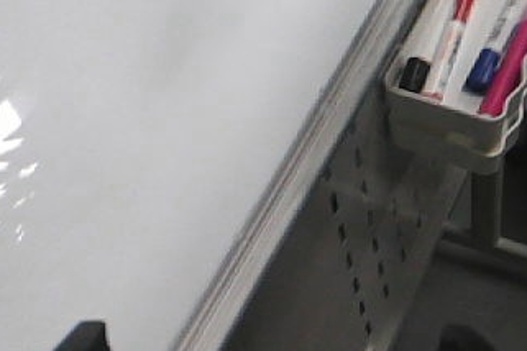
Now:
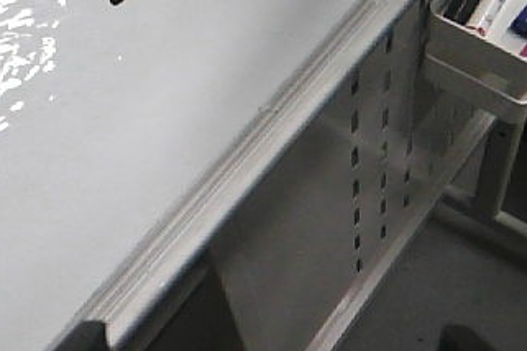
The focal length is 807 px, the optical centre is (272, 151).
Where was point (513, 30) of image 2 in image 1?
[467, 89]
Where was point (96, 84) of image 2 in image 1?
[79, 251]
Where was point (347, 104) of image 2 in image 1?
[323, 189]
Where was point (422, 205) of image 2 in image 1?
[420, 254]
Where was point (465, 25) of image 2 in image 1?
[421, 93]
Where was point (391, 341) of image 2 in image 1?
out of view
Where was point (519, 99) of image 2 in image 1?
[487, 152]
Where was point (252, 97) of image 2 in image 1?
[225, 229]
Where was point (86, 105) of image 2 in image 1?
[73, 272]
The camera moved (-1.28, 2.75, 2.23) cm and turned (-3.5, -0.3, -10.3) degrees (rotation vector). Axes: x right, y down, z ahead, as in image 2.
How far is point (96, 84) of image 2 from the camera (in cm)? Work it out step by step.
In image 1: (79, 251)
Lens distortion: small
Corrected for the turn = (79, 251) rotated by (3.5, 0.3, 10.3) degrees = (74, 166)
Shift in y = 166 - 84 = 82 px
Pixels from centre = 166 - 151 = 15 px
Depth = (focal length * move down - pixels from centre * move ahead) / shift = (807 * 2.75 - 15 * 2.23) / 82 = (2219.25 - 33.45) / 82 = 2185.8 / 82 = 26.7 cm
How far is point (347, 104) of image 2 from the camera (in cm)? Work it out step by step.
In image 1: (323, 189)
Lens distortion: small
Corrected for the turn = (323, 189) rotated by (3.5, 0.3, 10.3) degrees = (324, 149)
Shift in y = 149 - 104 = 45 px
Pixels from centre = 149 - 151 = -2 px
Depth = (focal length * move down - pixels from centre * move ahead) / shift = (807 * 2.75 - (-2) * 2.23) / 45 = (2219.25 - (-4.46)) / 45 = 2223.71 / 45 = 49.4 cm
